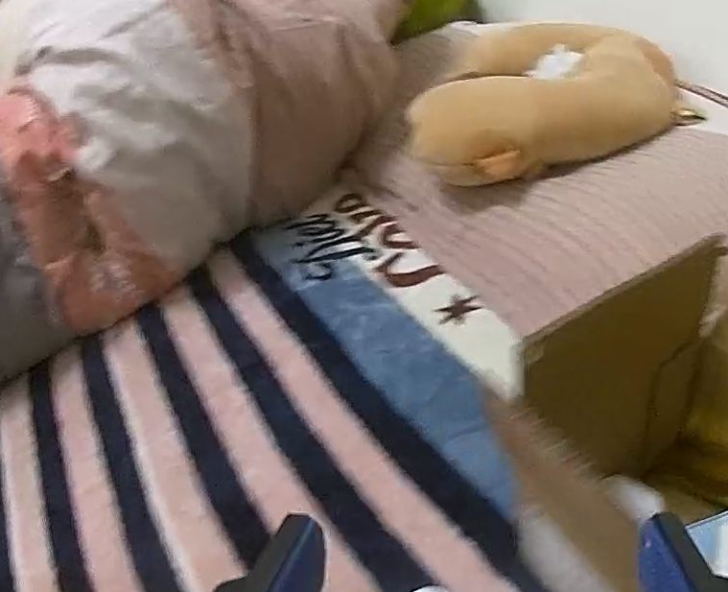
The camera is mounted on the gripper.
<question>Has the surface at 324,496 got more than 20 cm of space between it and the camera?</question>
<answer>Yes</answer>
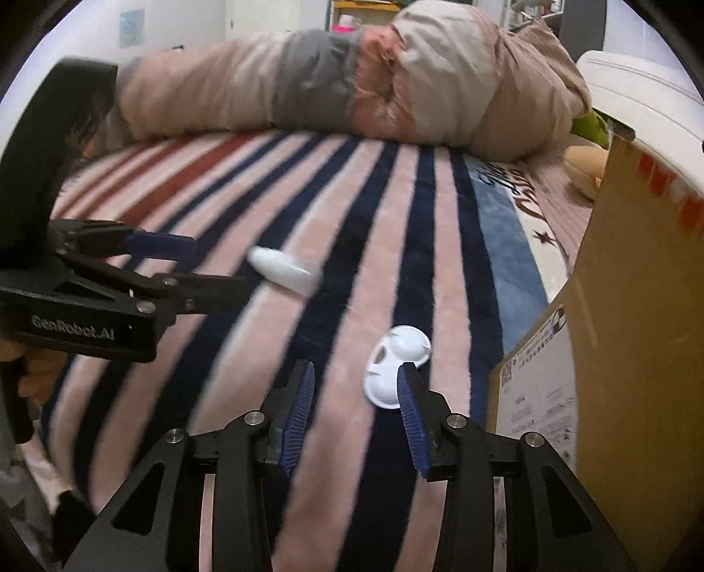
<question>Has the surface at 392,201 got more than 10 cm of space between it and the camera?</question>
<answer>Yes</answer>
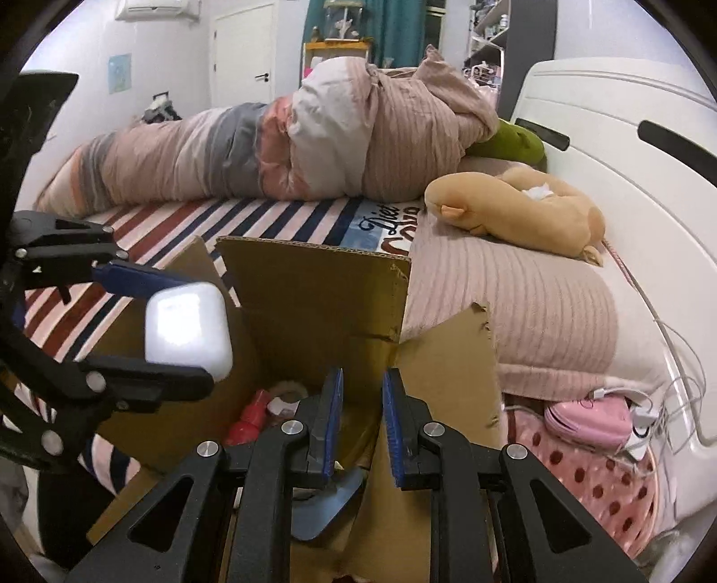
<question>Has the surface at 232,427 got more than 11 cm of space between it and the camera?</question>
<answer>Yes</answer>
